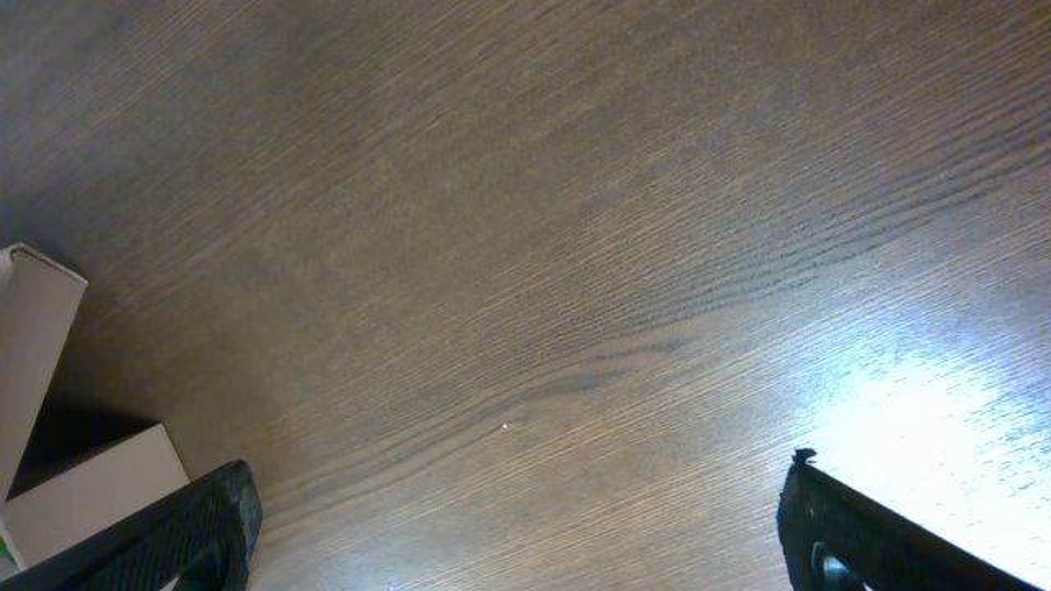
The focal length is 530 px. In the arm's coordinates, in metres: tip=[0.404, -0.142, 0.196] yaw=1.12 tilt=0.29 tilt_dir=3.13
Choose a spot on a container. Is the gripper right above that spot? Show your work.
Container: pixel (40, 394)
Spot straight below the gripper: (569, 296)
Offset right in the picture ≈ -0.286 m
Offset up in the picture ≈ -0.053 m
Picture right, in the arm's axes = (cos(yaw), sin(yaw)) = (cos(1.12), sin(1.12)) = (0.436, 0.900)
Picture up, in the arm's axes = (-sin(yaw), cos(yaw)) = (-0.900, 0.436)
Move = offset right · picture right + offset up · picture up = -0.286 · (0.436, 0.900) + (-0.053) · (-0.900, 0.436) = (-0.077, -0.281) m
Goal = tip + move = (0.404, -0.142) + (-0.077, -0.281) = (0.327, -0.423) m
Distance to move = √((-0.077)² + (-0.281)²) = 0.291 m
Lined up (within 0.02 m)? 0.291 ≥ 0.02, so no
